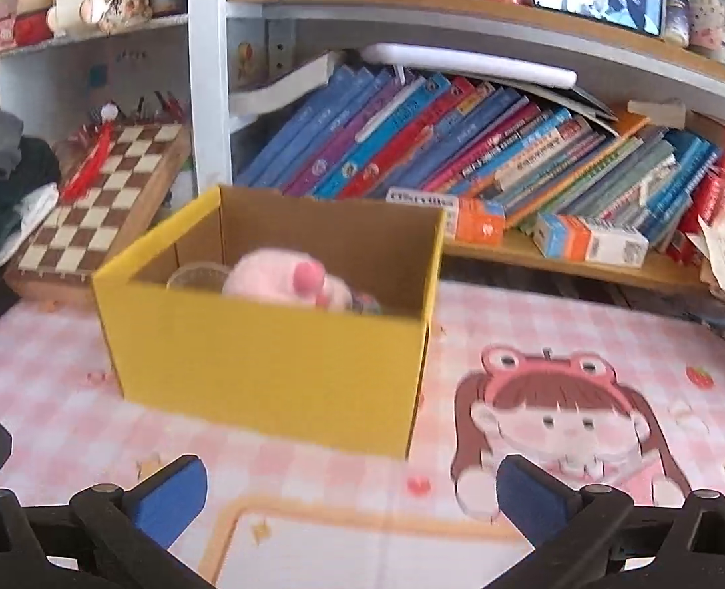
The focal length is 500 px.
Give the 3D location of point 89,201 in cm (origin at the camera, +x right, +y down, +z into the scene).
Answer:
(-33.1, -12.0, 53.6)

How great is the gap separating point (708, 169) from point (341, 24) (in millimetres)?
590

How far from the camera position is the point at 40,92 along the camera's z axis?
695 mm

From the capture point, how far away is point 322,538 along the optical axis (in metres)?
0.29

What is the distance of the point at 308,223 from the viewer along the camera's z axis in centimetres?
50.3

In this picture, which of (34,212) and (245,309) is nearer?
(245,309)

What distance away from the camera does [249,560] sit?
26.7cm

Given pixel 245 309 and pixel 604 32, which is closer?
pixel 245 309

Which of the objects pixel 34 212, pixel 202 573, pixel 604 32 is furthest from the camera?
pixel 34 212

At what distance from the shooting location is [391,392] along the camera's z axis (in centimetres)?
31.7

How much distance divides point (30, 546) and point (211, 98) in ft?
1.83

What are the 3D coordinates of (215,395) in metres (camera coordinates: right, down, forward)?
(-0.109, 0.074, 0.351)

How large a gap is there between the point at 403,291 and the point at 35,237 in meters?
0.44

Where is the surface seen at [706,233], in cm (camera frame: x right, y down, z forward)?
(43.8, -8.8, 52.3)

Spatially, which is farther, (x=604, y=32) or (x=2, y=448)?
(x=604, y=32)

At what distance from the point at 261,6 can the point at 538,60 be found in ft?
1.34

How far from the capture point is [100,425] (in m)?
0.35

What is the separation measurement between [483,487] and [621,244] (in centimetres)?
40.1

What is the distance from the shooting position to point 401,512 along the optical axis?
308 millimetres

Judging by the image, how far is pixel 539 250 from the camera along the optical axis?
0.60 metres

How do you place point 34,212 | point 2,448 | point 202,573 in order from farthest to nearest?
point 34,212 > point 2,448 > point 202,573

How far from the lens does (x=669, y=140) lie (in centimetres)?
57.3

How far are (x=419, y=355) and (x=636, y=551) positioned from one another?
22.5 cm
